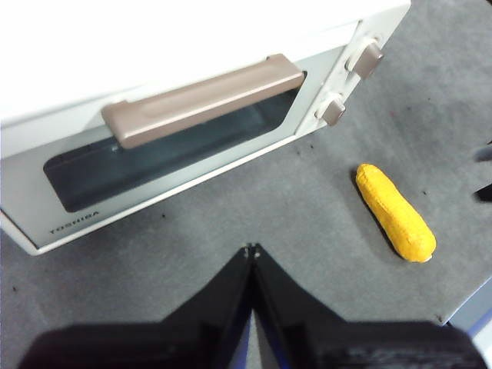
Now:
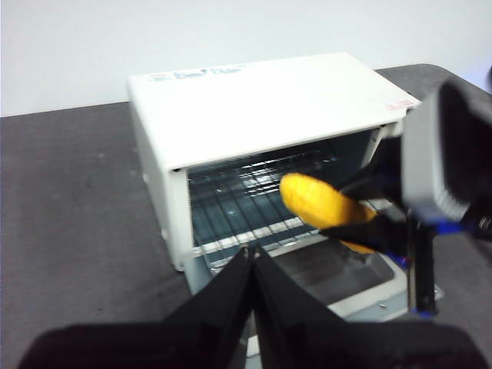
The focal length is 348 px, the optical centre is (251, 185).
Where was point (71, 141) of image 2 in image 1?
out of view
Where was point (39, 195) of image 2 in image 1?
out of view
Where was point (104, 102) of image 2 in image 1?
out of view
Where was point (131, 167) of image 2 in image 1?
out of view
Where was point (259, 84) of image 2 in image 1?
out of view
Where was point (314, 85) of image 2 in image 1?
out of view
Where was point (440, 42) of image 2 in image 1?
out of view
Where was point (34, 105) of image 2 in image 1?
out of view
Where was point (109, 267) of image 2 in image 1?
out of view
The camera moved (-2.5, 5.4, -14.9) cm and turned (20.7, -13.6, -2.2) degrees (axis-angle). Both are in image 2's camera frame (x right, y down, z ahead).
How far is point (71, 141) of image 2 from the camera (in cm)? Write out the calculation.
Same point in image 1: out of view, so can't triangulate
Depth ≈ 68.4 cm
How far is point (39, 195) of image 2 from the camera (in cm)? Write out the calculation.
Same point in image 1: out of view, so can't triangulate
Depth ≈ 57.1 cm
